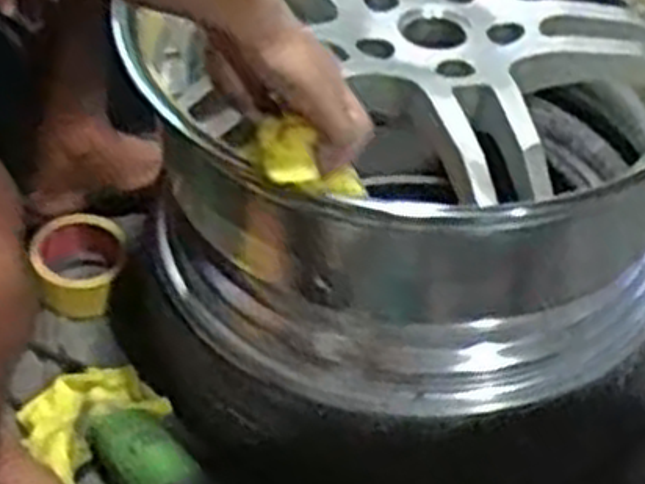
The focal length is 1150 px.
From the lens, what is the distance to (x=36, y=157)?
114.8 cm

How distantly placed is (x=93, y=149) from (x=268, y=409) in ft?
1.225

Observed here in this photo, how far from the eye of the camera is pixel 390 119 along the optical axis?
0.887m

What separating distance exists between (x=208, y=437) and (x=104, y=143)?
0.364 meters

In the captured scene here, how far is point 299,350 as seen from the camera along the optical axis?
3.052ft

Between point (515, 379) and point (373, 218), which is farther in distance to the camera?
point (515, 379)

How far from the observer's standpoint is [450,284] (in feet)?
2.819

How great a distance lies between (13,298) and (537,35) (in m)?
0.497

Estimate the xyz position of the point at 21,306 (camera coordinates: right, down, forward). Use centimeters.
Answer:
(-15.9, 3.6, 63.8)

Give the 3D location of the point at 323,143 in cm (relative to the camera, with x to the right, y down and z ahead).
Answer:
(0.2, -6.2, 75.1)

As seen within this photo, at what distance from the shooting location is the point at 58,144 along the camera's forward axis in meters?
1.157

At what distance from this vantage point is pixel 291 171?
73.8cm

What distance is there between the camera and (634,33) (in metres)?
0.930

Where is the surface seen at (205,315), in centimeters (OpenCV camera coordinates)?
(-9.8, 6.4, 99.8)

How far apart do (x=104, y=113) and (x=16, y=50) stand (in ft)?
0.854

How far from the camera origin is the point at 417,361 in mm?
901

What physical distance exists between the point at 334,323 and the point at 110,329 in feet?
1.082

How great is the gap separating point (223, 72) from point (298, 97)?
0.161 ft

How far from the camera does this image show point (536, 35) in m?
0.935
